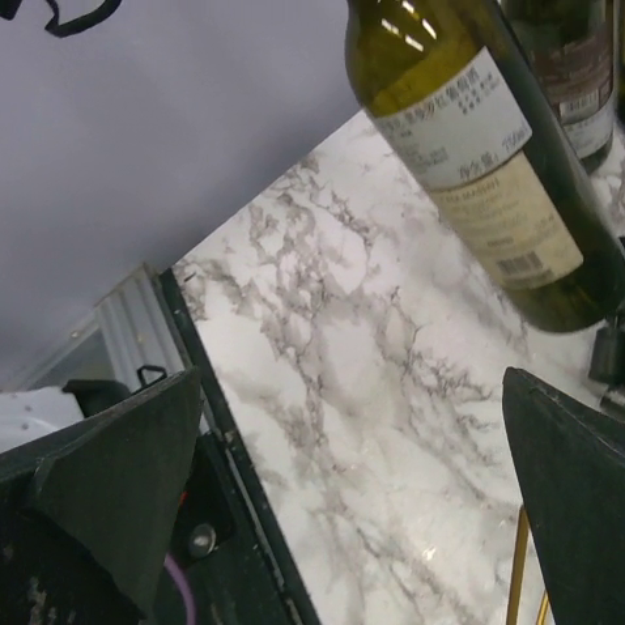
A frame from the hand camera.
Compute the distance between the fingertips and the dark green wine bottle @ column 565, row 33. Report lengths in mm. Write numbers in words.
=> Three hundred twenty-one millimetres
